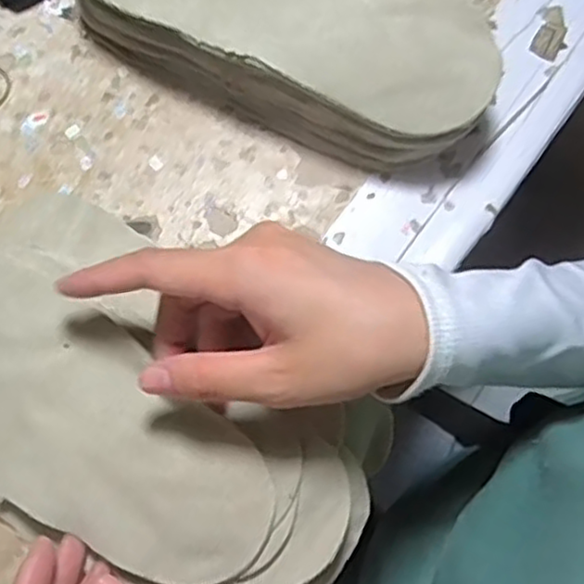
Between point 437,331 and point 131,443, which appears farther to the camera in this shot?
point 131,443

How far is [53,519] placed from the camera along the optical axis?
0.981ft

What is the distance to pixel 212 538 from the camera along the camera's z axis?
0.992ft

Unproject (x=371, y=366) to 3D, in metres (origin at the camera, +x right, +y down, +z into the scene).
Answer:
(0.028, 0.027, 0.261)

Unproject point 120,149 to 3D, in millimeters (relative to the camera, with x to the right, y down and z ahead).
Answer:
(-90, -74, 364)

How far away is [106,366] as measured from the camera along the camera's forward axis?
0.312 m

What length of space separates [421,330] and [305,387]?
47 millimetres

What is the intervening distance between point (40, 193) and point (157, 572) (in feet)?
0.627

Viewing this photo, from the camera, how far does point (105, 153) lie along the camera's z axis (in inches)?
14.31

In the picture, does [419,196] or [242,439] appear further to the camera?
[419,196]

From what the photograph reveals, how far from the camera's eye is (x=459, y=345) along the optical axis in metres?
0.269

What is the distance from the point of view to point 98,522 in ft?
0.986

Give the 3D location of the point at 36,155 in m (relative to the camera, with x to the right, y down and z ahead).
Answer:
(-0.133, -0.071, 0.361)

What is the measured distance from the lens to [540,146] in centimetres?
36.5

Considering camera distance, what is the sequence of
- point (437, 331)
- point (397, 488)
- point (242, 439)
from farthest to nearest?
point (397, 488), point (242, 439), point (437, 331)

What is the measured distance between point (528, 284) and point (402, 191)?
9.2cm

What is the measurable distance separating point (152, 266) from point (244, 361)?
0.050 metres

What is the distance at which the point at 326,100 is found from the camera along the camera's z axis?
326 millimetres

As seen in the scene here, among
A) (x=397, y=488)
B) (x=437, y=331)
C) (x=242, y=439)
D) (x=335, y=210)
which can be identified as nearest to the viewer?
(x=437, y=331)

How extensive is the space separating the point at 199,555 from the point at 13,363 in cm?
11.7

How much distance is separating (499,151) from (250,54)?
0.448 feet

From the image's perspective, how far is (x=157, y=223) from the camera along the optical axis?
1.164 feet
